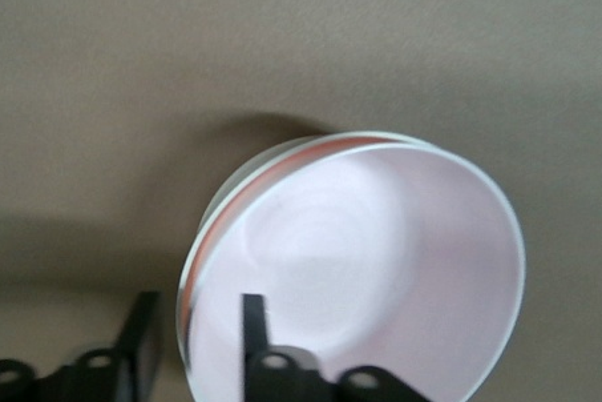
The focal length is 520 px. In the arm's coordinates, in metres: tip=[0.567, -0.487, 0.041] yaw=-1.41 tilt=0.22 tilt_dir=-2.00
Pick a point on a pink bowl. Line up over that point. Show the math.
Pink bowl: pixel (375, 278)
Where the gripper would land: (200, 344)
Error right in the image ≈ 0.071 m
Error up in the image ≈ 0.003 m
Image right, in the arm's axes = (cos(yaw), sin(yaw)) = (cos(-1.41), sin(-1.41)) = (0.160, -0.987)
Image up, in the arm's axes = (-sin(yaw), cos(yaw)) = (0.987, 0.160)
Move = error right * image right + error up * image up = 0.071 * (0.160, -0.987) + 0.003 * (0.987, 0.160) = (0.014, -0.070) m
Goal = tip + move = (0.567, -0.487) + (0.014, -0.070) = (0.581, -0.557) m
Distance to move = sqrt(0.014^2 + (-0.070)^2) = 0.071 m
Lined up to begin with (within 0.02 m)? 0.071 >= 0.02, so no
